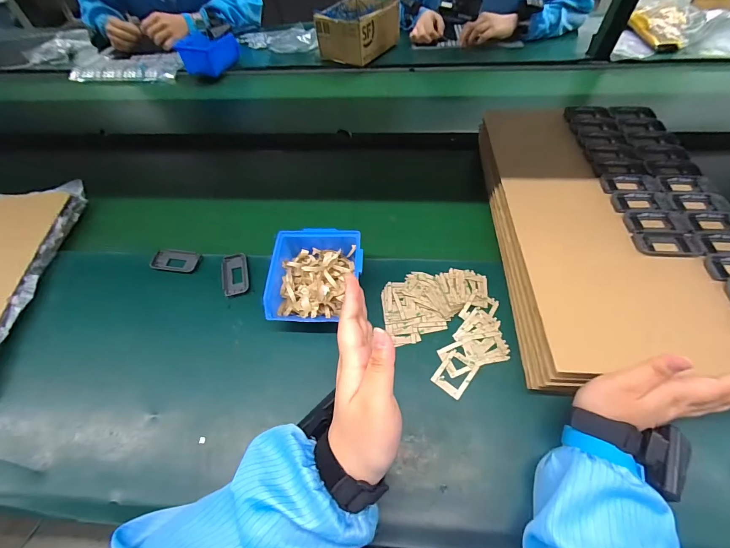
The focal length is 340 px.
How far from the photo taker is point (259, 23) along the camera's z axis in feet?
3.482

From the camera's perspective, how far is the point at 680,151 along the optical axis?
0.538 metres

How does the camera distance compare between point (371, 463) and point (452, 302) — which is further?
point (452, 302)

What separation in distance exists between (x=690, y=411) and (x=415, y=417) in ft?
0.891

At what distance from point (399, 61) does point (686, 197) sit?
768mm

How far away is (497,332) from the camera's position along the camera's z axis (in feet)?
1.503

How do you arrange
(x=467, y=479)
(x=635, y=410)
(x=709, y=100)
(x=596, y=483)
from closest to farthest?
(x=596, y=483)
(x=635, y=410)
(x=467, y=479)
(x=709, y=100)

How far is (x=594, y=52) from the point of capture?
2.780 ft

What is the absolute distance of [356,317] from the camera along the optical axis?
0.302 m

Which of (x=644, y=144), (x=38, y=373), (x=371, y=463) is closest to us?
(x=371, y=463)

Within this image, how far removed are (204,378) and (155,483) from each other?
0.121 meters

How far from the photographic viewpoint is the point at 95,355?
18.78 inches

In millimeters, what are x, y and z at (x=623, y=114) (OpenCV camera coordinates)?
(463, -286, 605)

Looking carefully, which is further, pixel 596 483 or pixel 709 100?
pixel 709 100

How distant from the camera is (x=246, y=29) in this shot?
99.8 centimetres

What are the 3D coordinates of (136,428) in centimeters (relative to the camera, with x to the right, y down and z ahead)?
(-28.1, 19.0, 41.4)

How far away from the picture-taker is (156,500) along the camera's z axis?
375 millimetres

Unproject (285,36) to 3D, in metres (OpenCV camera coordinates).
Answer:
(-0.237, -0.712, 1.012)

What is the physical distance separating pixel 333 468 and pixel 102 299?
0.473m

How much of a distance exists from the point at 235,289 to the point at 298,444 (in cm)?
28.9

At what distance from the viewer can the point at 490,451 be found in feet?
1.267

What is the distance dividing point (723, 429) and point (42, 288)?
0.913m

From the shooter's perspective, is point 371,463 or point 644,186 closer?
point 371,463
